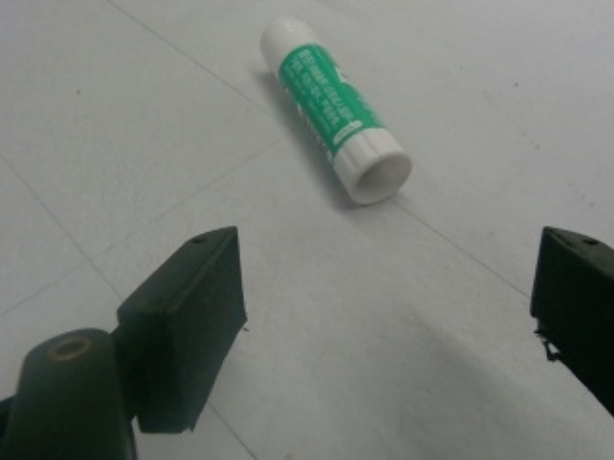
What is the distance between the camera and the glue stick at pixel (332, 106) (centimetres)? 15.5
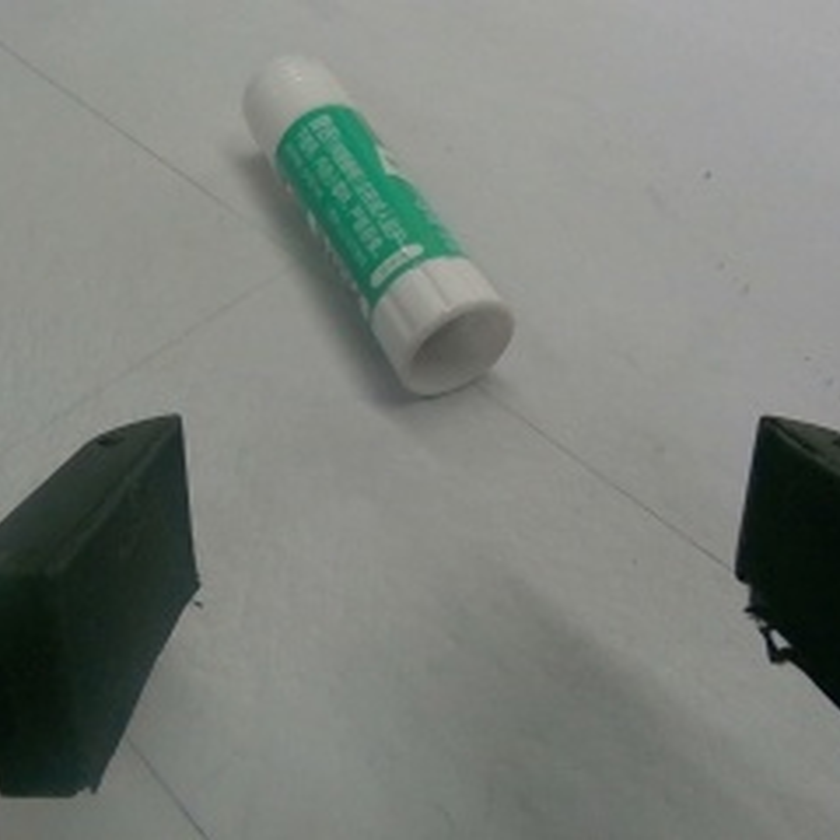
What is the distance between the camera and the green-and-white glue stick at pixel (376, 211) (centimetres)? 15.7
